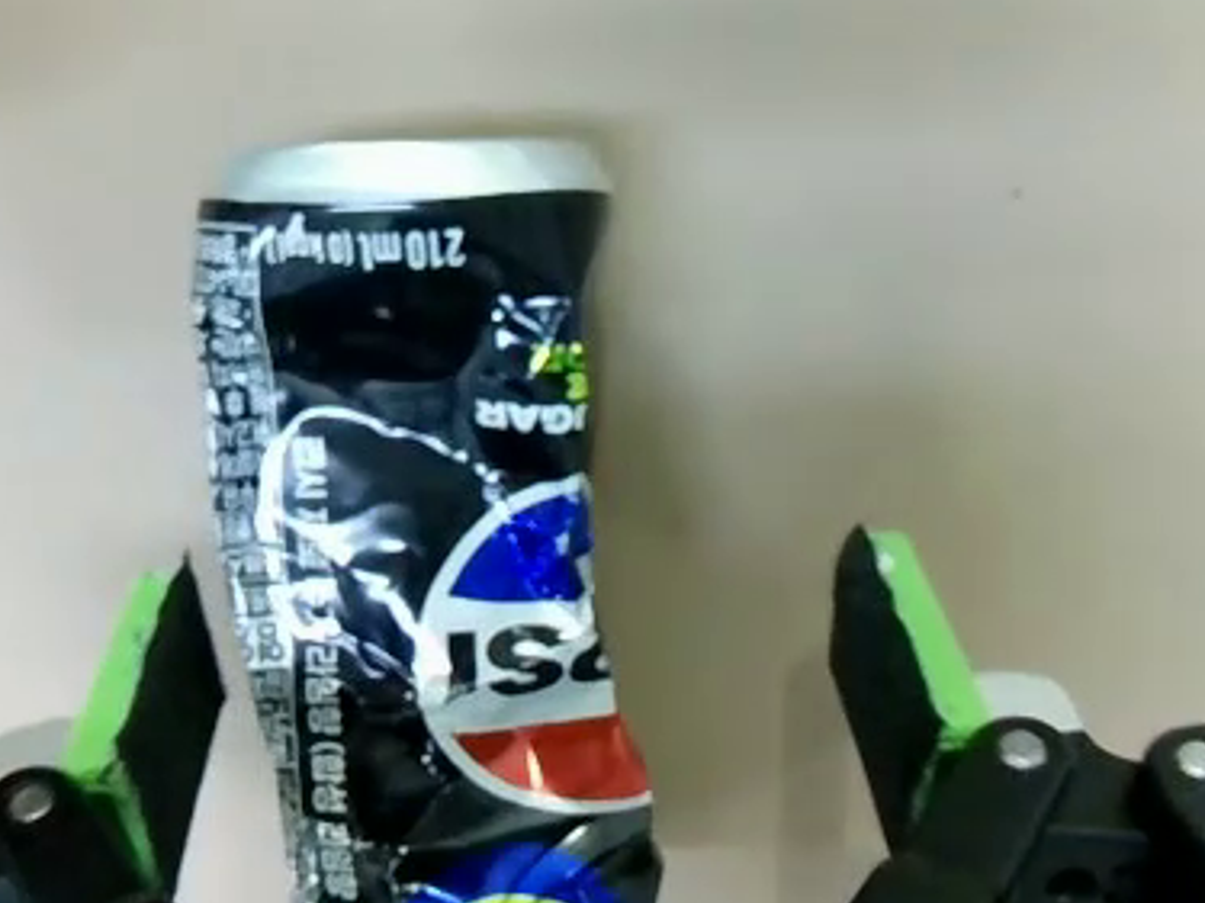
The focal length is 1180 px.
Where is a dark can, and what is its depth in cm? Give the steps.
Pixel: (387, 297)
Edges: (226, 574), (588, 545)
Size in the image = √((588 − 226)² + (574 − 545)²) = 363 px
Real size ≈ 4.2 cm
Distance = focal length × real size ÷ size in the image = 1180 × 4.2 ÷ 363 = 13.7 cm
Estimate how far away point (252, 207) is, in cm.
12.9
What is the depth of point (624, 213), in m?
0.17
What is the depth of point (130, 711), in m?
0.11
